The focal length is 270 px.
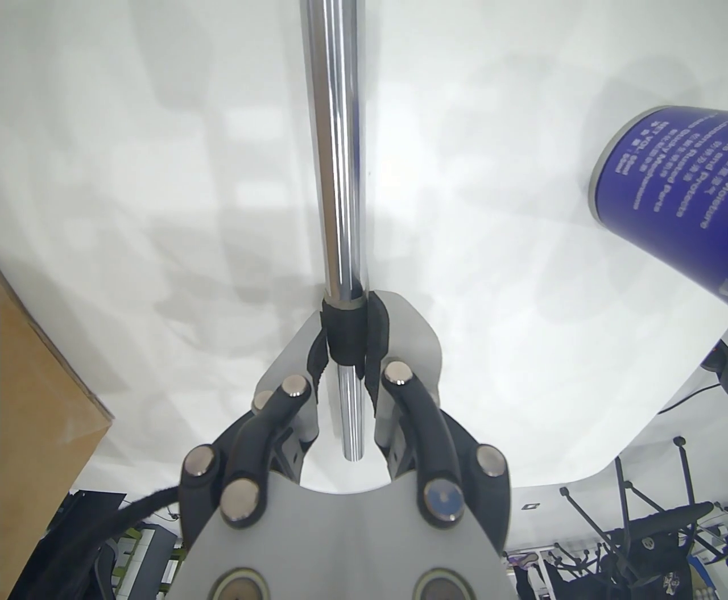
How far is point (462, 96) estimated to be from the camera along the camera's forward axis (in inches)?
3.16

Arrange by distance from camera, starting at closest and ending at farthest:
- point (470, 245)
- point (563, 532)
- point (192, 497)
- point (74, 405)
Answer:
point (192, 497)
point (470, 245)
point (74, 405)
point (563, 532)

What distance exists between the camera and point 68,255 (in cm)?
11.2

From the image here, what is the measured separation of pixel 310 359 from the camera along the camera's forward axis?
98mm

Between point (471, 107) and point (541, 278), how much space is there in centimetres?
7.8

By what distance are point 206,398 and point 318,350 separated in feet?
0.382

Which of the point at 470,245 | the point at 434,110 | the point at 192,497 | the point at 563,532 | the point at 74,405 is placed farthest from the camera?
the point at 563,532

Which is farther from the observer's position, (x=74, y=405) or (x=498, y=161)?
(x=74, y=405)

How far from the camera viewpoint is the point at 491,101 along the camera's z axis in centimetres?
8.1

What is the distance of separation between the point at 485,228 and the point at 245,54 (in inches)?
3.89

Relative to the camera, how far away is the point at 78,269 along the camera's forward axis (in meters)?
0.116

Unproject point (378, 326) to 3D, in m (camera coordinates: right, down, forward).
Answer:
(0.007, 0.011, 0.103)

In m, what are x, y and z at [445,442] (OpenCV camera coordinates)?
(0.021, 0.035, 0.066)

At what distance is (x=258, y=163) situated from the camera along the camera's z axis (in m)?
0.092

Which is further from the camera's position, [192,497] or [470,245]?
[470,245]

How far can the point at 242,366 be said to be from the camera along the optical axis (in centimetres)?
15.6

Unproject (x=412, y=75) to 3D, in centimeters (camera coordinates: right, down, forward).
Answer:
(1.6, -6.6, 7.7)

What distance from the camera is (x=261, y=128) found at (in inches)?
3.37

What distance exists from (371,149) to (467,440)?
0.093 m

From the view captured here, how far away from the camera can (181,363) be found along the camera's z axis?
6.10 inches

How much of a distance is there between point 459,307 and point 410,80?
93 mm

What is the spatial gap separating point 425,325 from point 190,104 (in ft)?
0.353
